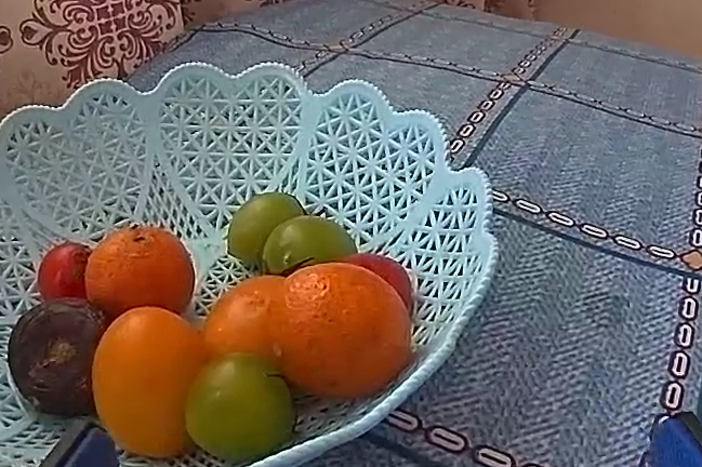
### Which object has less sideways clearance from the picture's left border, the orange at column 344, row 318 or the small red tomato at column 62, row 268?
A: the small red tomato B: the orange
A

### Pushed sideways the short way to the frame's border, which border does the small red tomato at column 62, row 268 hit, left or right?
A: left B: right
A

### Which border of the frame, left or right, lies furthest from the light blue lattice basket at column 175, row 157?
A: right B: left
A

